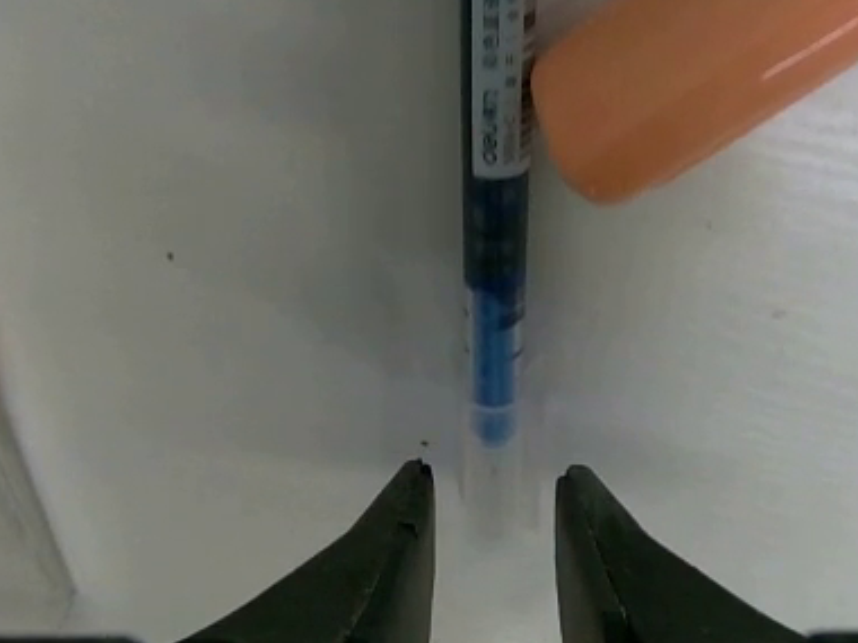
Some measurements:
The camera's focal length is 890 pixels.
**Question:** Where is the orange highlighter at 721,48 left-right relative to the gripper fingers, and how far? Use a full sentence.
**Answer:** The side-to-side move that centers the gripper on the orange highlighter at 721,48 is 1 in to the right.

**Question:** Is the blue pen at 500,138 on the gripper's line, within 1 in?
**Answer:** Nope

